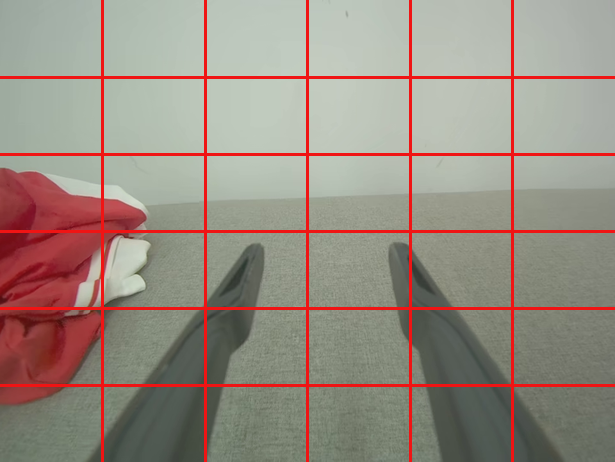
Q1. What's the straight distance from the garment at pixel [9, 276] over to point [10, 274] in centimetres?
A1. 0.2 cm

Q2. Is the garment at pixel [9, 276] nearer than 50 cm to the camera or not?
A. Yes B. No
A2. A

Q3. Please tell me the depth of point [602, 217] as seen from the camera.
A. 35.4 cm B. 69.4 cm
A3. A

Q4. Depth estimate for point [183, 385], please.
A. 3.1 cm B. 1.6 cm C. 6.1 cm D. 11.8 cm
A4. C

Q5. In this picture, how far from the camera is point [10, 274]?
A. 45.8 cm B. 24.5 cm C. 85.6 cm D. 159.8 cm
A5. B

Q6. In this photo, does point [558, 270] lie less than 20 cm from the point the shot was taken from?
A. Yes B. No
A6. B

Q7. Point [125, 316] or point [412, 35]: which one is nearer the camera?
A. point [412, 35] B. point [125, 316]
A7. B

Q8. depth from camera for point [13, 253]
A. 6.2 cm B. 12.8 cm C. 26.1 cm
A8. C

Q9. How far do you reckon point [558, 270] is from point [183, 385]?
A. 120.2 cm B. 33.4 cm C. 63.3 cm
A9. B

